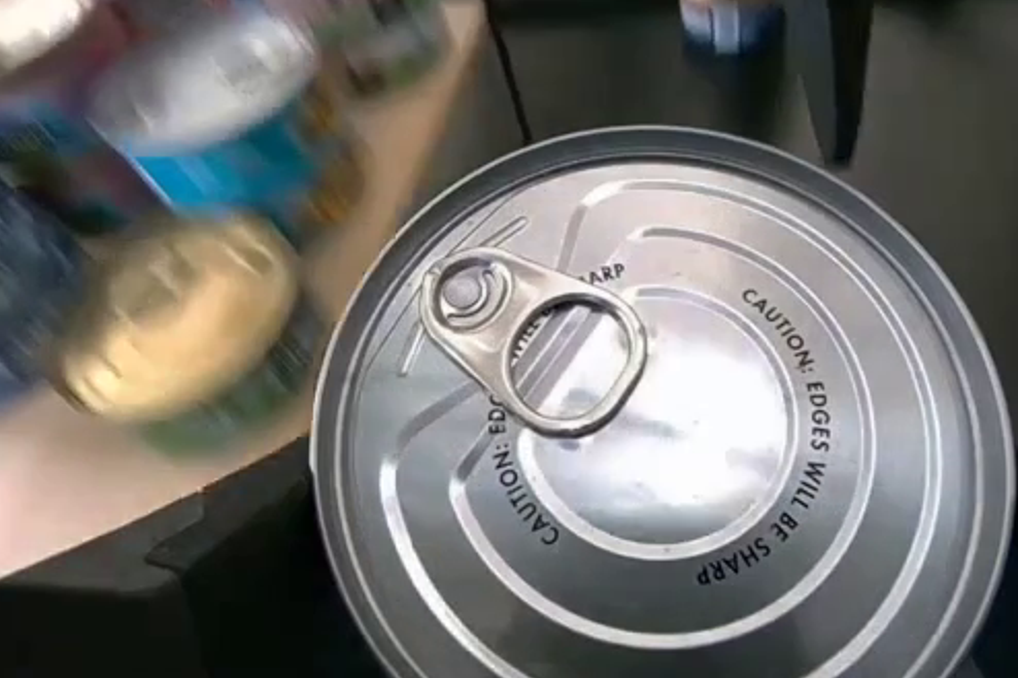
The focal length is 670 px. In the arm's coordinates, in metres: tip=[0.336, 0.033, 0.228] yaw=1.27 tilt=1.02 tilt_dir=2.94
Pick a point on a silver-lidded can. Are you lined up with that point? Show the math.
Silver-lidded can: at (660, 417)
Spot straight below the gripper: (644, 436)
Gap right in the image ≈ 0.004 m
Gap up in the image ≈ -0.012 m (measured parallel to the ground, though from here the point appears above the landing spot)
Image right, in the arm's axes = (cos(yaw), sin(yaw)) = (cos(1.27), sin(1.27)) = (0.296, 0.955)
Image up, in the arm's axes = (-sin(yaw), cos(yaw)) = (-0.955, 0.296)
Move = gap right · image right + gap up · image up = 0.004 · (0.296, 0.955) + (-0.012) · (-0.955, 0.296) = (0.013, 0.000) m
New position = tip + move = (0.336, 0.033) + (0.013, 0.000) = (0.349, 0.033) m
Distance to move = √(0.013² + 0.000²) = 0.013 m
Lined up (within 0.02 m)? 0.013 < 0.02, so yes
